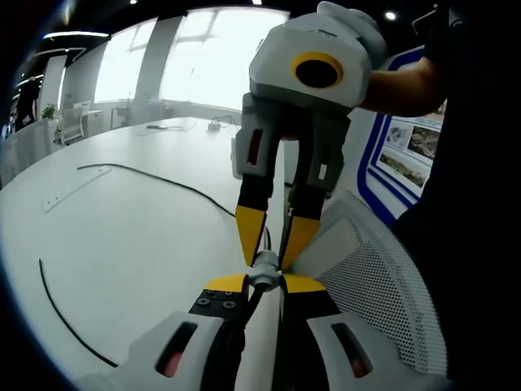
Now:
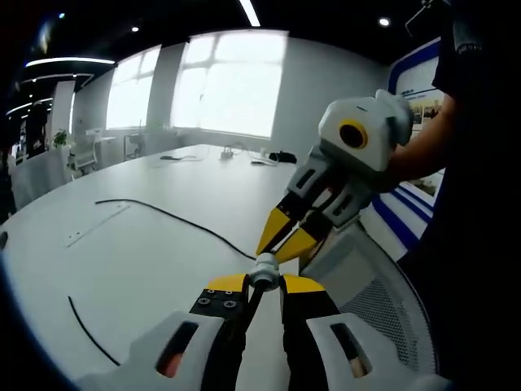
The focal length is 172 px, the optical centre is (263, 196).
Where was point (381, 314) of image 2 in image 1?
[375, 281]
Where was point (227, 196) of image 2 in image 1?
[212, 163]
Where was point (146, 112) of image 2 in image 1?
[135, 85]
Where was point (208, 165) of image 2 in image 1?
[195, 135]
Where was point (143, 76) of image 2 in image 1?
[136, 48]
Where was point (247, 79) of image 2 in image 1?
[242, 55]
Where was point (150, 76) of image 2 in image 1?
[142, 49]
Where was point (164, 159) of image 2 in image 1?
[150, 128]
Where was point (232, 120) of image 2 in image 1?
[222, 95]
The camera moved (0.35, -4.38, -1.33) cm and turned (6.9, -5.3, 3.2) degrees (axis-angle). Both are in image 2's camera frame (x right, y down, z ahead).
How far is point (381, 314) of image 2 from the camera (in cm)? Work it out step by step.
In image 1: (375, 281)
Lens distortion: too large to triangulate
Depth by eye ≈ 15.6 cm
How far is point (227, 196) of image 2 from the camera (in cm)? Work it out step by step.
In image 1: (212, 163)
Lens distortion: small
Without the rotation = (212, 163) rotated by (-6.9, 5.3, -3.2) degrees = (228, 187)
Shift in y = 187 − 196 = -9 px, too small to triangulate
Depth by eye ≈ 69.6 cm
